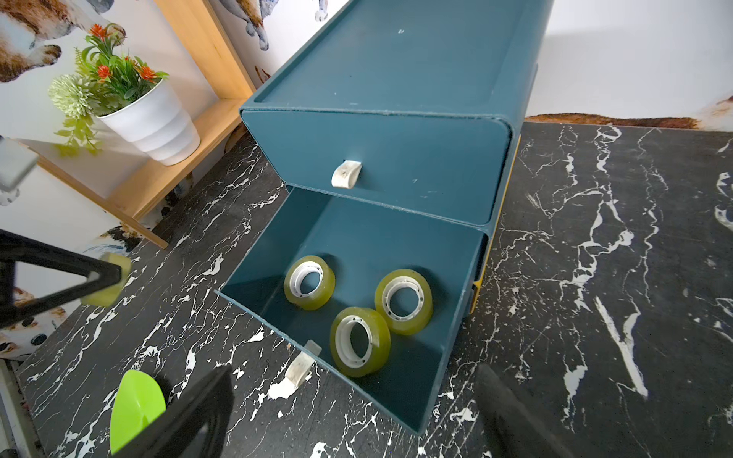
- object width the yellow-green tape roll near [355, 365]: 48 millimetres
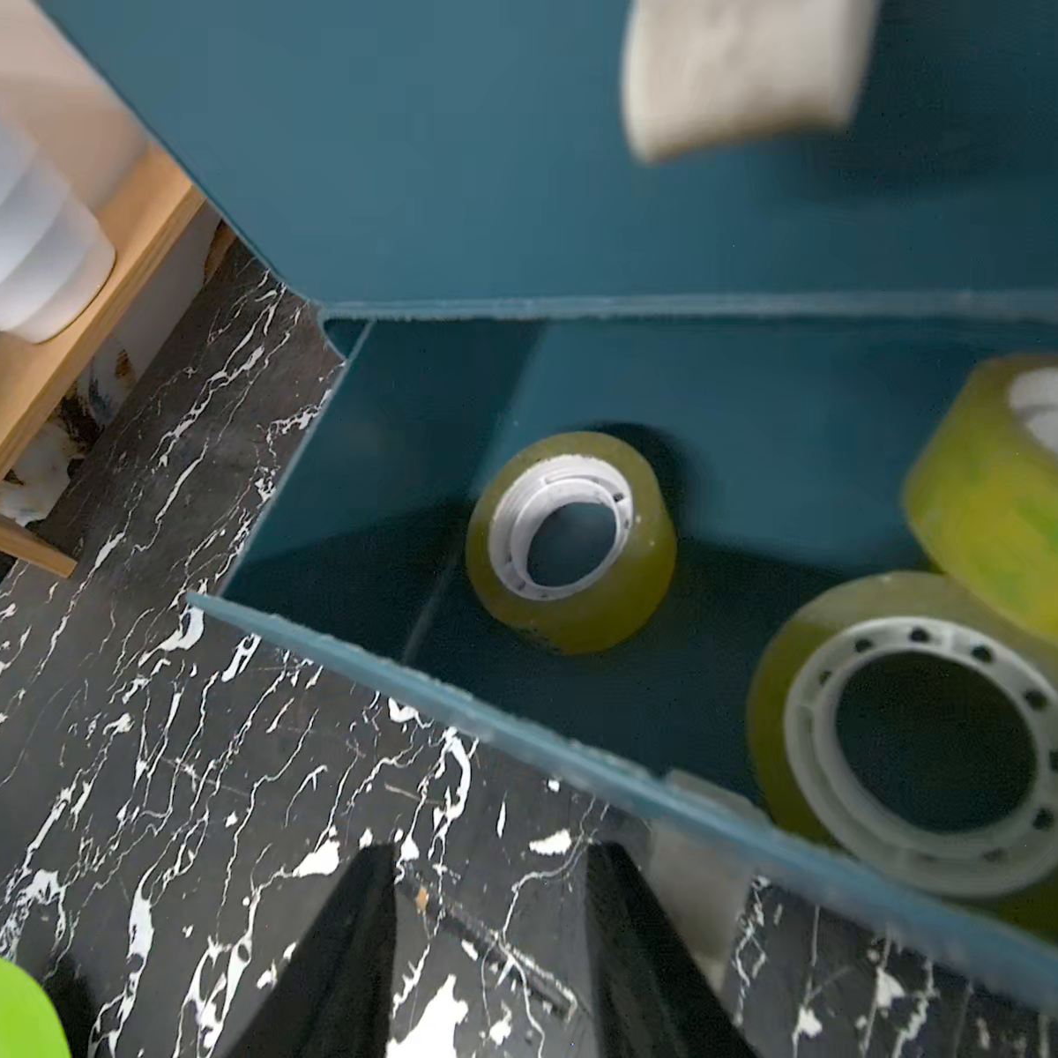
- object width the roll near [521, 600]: 56 millimetres
